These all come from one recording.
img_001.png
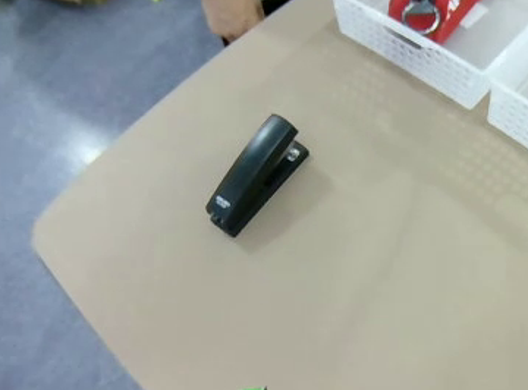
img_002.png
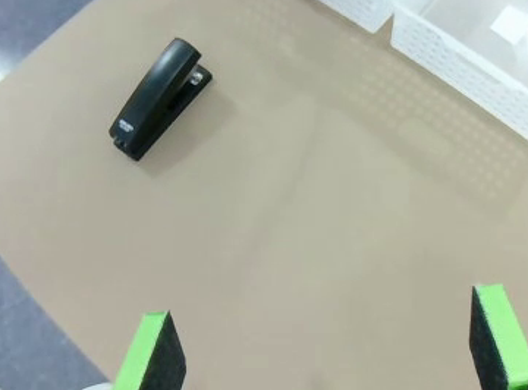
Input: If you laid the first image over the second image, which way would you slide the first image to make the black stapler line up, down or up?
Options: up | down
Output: up
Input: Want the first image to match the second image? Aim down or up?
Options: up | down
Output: down
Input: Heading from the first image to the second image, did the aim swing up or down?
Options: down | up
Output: down
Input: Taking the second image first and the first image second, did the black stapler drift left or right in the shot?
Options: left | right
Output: right
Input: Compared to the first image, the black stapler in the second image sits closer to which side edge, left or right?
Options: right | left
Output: left
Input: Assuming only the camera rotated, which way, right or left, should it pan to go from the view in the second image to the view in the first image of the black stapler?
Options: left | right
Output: left
